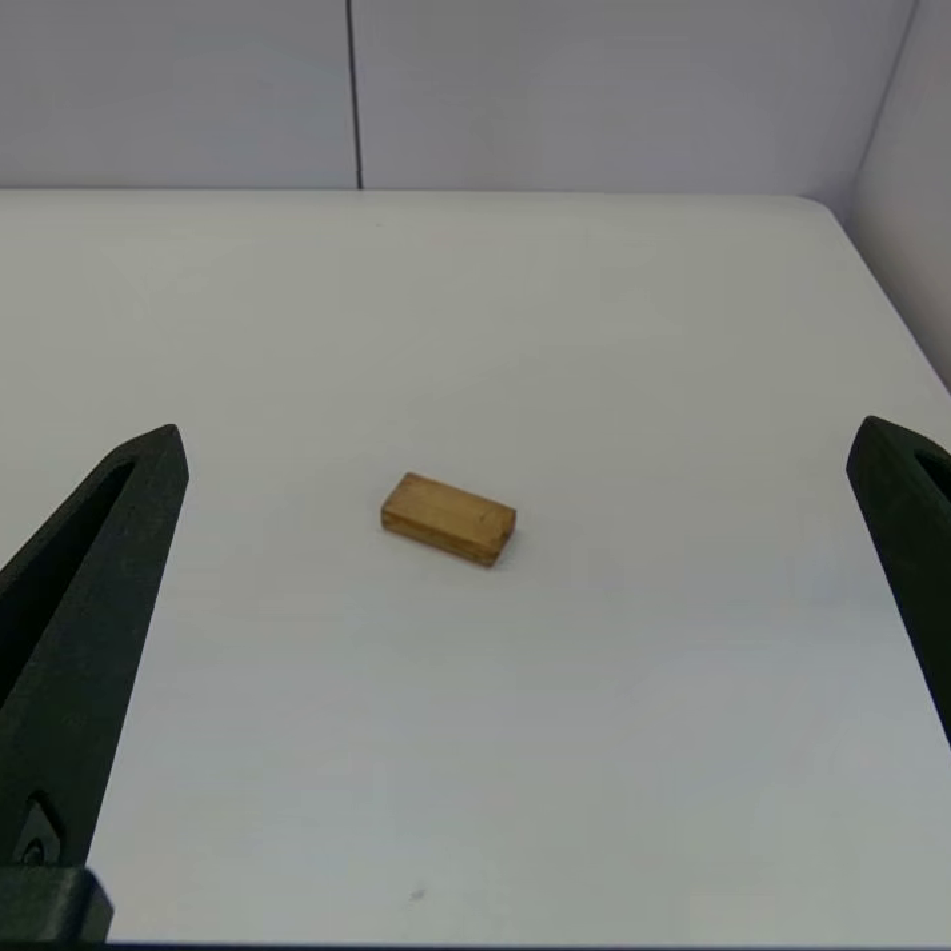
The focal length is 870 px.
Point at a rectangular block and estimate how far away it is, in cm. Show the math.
Location: (448, 518)
Endpoints: (389, 496), (506, 539)
Size in pixels = √((506 - 389)² + (539 - 496)²) = 125 px
Physical size ≈ 6.6 cm
Depth = focal length × physical size / size in pixels = 870 × 6.6 / 125 = 45.9 cm
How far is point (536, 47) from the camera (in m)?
0.677
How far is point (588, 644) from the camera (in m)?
0.397
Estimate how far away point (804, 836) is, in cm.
33.0
